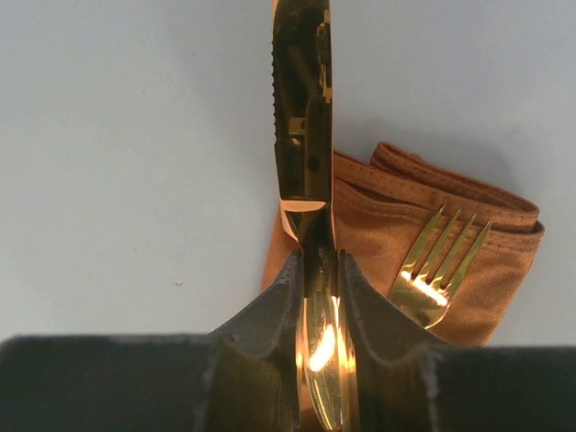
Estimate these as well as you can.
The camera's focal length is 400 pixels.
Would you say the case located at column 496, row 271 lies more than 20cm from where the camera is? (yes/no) no
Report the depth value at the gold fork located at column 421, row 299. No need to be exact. It's 15cm away.
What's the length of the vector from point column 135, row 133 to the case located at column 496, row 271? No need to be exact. They're about 15cm apart.
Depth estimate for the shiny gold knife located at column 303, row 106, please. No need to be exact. Approximately 12cm.
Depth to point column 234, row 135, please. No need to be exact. Looks like 16cm.
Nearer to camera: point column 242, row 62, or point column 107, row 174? Closer: point column 242, row 62
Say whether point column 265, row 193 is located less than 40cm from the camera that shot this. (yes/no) yes
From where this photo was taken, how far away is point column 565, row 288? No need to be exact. I'd say 15cm.
